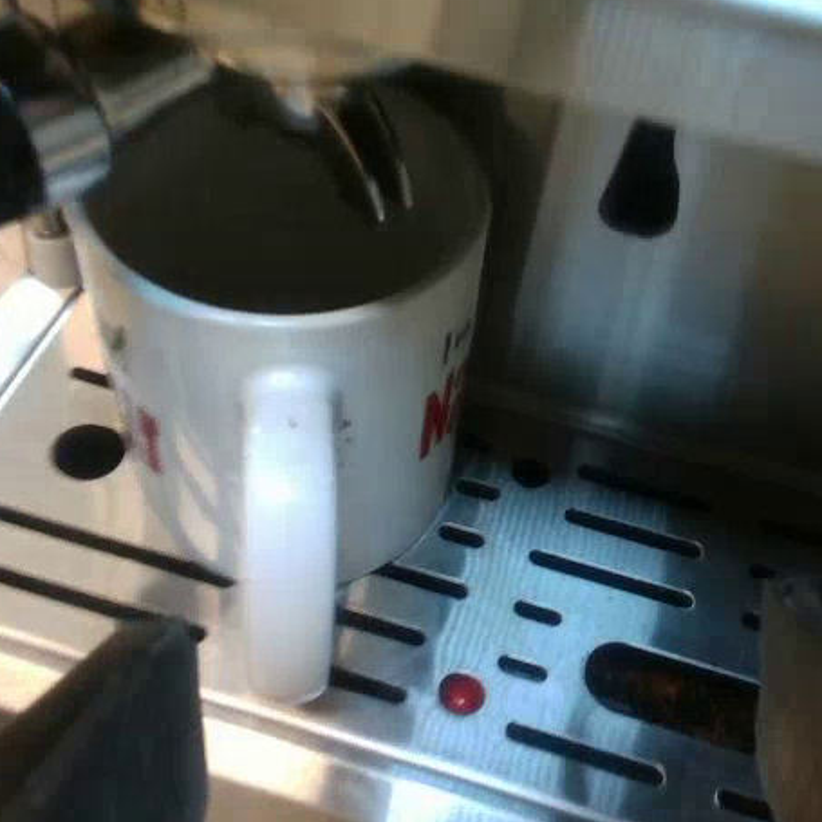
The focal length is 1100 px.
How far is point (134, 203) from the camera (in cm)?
20.4
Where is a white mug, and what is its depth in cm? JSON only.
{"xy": [295, 445], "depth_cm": 19.0}
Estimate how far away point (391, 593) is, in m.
0.268
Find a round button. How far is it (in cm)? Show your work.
Pixel: (459, 692)
Opposite edges: (439, 693), (485, 693)
Apparent size = 485 - 439 = 46 px
True size: about 1.0 cm
Distance from the camera = focal length * true size / apparent size = 1100 * 1.0 / 46 = 23.9 cm
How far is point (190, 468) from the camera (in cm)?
23.2
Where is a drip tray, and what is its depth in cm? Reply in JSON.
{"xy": [548, 667], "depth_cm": 26.0}
